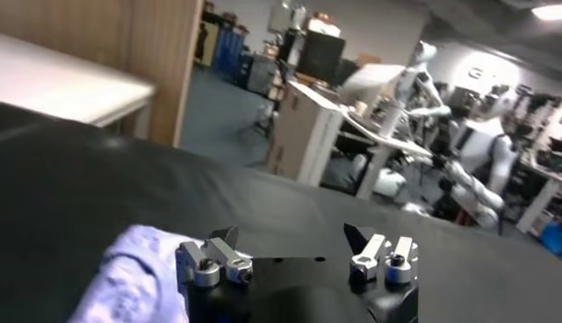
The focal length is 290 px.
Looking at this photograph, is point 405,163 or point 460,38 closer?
point 405,163

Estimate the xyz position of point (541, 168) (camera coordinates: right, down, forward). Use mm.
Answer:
(2957, 67, 3245)

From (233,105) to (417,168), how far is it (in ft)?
9.609

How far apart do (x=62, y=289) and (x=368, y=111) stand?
7.965 ft

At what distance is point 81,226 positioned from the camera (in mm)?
333

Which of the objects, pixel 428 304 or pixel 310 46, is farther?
pixel 310 46

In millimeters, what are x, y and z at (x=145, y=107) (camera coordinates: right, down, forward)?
(-512, -206, 1085)

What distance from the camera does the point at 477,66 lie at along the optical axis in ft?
21.061

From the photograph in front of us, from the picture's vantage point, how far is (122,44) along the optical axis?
1.255 metres

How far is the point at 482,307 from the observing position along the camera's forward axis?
17.21 inches

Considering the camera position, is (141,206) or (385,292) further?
(141,206)

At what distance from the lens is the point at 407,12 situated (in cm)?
651.7

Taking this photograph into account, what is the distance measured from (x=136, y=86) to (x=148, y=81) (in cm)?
14.4

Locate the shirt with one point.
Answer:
(132, 273)

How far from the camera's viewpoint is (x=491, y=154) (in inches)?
70.44

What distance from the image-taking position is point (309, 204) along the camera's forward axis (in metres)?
0.562

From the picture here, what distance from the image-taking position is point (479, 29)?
635.5 centimetres

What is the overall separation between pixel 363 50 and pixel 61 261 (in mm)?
7463
